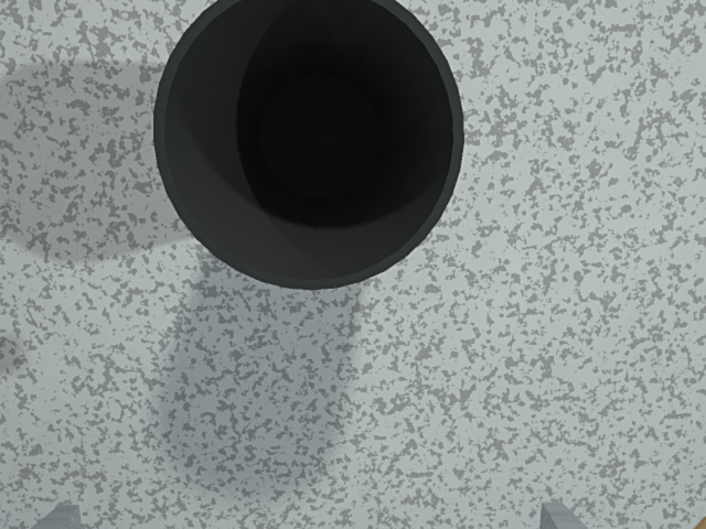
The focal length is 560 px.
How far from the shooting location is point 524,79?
24.2cm

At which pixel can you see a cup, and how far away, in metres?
(308,137), 0.241 metres

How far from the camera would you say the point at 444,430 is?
280 mm

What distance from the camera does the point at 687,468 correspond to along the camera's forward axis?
0.950 feet

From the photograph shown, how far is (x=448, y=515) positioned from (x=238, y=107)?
229mm

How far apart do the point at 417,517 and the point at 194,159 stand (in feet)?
0.73

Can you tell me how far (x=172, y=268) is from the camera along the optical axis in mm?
257

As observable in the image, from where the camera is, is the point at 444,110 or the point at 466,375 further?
the point at 466,375

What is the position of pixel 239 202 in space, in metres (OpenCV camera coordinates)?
(-0.039, -0.021, 0.190)

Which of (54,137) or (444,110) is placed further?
(54,137)

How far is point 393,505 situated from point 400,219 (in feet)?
0.60

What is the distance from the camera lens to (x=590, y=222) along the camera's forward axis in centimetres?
25.7

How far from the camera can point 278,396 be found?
0.897 ft

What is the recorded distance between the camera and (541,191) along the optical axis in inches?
9.98

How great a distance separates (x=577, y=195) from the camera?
0.25m

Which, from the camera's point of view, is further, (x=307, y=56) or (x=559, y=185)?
(x=559, y=185)

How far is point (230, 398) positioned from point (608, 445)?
0.636 ft

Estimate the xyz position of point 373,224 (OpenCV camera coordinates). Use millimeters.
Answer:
(7, -14, 188)
